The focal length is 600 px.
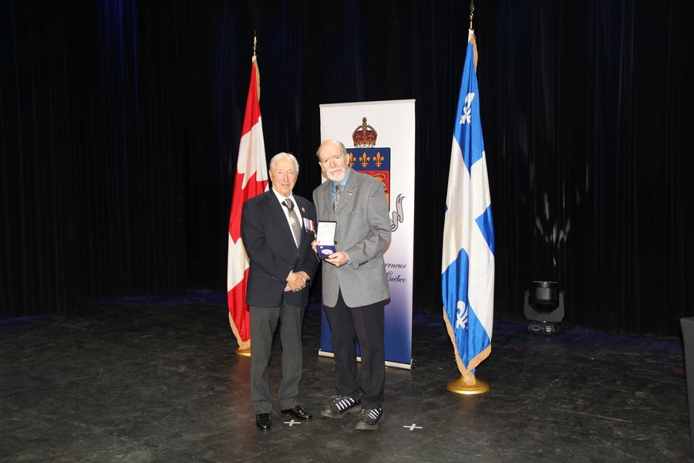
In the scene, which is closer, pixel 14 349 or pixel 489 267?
pixel 489 267

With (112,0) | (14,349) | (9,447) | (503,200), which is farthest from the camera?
(112,0)

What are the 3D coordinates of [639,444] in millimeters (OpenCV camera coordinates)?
(1614, 1176, 3318)

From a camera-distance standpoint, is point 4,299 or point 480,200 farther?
point 4,299

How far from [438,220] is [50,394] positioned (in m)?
4.36

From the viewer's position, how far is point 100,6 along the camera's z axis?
26.3ft

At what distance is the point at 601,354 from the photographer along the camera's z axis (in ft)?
17.2

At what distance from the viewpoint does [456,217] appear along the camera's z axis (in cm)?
433

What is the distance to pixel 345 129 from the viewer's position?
16.0 feet

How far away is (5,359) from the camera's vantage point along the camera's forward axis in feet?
17.1

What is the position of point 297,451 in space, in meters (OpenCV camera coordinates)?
(-0.27, 1.19, 3.26)

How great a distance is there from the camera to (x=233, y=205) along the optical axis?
5.43 m

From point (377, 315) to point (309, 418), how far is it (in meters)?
0.77

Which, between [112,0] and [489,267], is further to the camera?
[112,0]

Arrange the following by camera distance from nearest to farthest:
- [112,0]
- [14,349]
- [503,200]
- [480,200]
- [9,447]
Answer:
[9,447] < [480,200] < [14,349] < [503,200] < [112,0]

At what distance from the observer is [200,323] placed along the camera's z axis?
261 inches

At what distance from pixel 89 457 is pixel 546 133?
5.15m

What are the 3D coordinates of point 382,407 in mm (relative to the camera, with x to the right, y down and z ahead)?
(237, 1160, 3979)

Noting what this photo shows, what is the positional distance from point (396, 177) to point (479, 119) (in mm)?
784

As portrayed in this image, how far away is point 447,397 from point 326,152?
1.91m

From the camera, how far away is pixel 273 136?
8.09 m

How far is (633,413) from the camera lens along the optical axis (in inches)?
149

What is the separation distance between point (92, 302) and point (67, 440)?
479 cm
